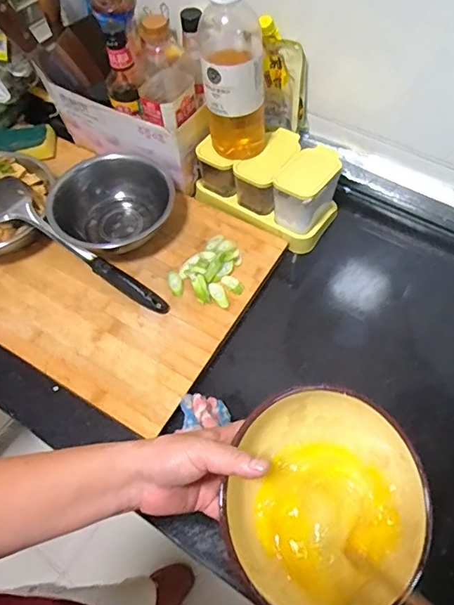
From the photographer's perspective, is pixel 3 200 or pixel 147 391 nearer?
pixel 147 391

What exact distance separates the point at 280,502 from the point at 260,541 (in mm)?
35

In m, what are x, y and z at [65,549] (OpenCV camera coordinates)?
(-0.352, 0.538, 1.126)

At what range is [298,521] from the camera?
43.3 cm

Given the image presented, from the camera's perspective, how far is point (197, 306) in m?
0.665

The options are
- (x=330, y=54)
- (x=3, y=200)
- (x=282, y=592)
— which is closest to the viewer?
(x=282, y=592)

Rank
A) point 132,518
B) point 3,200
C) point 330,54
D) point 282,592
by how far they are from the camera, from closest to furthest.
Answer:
1. point 282,592
2. point 3,200
3. point 330,54
4. point 132,518

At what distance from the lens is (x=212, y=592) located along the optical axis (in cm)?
113.9

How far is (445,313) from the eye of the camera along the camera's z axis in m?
0.689

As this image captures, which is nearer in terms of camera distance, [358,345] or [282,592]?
[282,592]

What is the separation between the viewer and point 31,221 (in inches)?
26.12

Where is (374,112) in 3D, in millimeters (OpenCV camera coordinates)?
(256, -332, 805)

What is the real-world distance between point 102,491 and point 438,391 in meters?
0.440

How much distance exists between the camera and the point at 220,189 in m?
0.763

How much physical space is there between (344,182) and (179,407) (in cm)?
44.2

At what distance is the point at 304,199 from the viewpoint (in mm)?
644

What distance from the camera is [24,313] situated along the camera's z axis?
0.681 meters

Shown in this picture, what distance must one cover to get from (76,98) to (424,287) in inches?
23.70

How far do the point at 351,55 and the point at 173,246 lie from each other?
43.0 centimetres

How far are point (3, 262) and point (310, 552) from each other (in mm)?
567

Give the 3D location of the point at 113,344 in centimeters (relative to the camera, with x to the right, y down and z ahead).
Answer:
(-14.8, 5.4, 64.7)

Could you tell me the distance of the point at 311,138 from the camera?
0.760 m
